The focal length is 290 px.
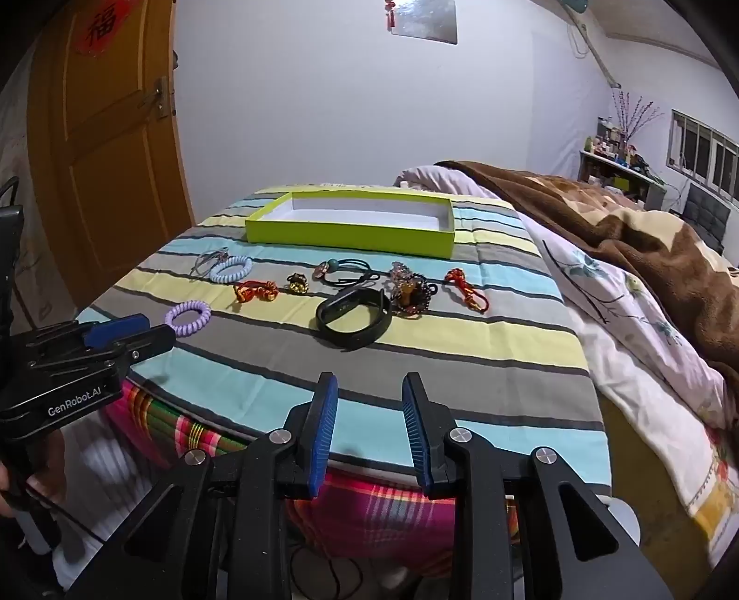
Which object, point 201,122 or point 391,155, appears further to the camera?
point 391,155

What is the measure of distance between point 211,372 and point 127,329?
3.01 inches

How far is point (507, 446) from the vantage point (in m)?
0.14

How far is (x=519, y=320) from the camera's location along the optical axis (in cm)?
23.5

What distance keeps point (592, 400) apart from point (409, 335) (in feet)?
0.53

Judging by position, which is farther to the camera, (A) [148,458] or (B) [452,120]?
(B) [452,120]

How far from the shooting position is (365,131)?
51.29 inches

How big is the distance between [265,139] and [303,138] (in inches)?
7.51

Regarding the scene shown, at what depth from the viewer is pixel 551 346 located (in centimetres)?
20.7

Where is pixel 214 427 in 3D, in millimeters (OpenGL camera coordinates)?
(-100, -81, -151)

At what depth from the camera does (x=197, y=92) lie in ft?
3.06

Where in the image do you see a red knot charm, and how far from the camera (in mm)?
[255, 291], 276 mm

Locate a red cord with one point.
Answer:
[466, 289]

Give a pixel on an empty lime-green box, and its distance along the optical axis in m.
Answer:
[350, 237], 0.339 m

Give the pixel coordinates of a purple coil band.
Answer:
[187,317]

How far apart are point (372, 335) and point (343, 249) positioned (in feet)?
0.53

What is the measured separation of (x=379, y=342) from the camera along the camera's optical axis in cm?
22.0

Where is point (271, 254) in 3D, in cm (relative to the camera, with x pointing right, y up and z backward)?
(-12.5, 5.9, -34.6)

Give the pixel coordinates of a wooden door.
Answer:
(113, 151)

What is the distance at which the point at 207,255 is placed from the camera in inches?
13.81

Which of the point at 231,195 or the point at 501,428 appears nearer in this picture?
the point at 501,428

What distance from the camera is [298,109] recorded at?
1.15 m

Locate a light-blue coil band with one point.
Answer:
[231, 269]
